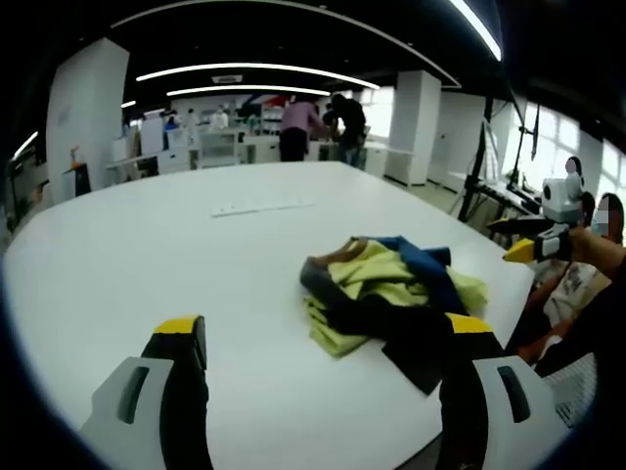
[request] Let me know the depth of the broad white counter at (x=148, y=255).
A: 313 mm
B: 181 mm
C: 539 mm
D: 105 mm
[reply] A: 313 mm
[request] Let me know the depth of the thin white strip at (x=261, y=207).
A: 2581 mm
B: 553 mm
C: 256 mm
D: 1195 mm
[reply] B: 553 mm
[request] Let me know the depth of the spot at (x=268, y=360).
A: 195 mm
B: 93 mm
C: 409 mm
D: 45 mm
[reply] A: 195 mm
[request] Let me know the depth of the spot at (x=425, y=91).
A: 3154 mm
B: 2143 mm
C: 1456 mm
[reply] A: 3154 mm
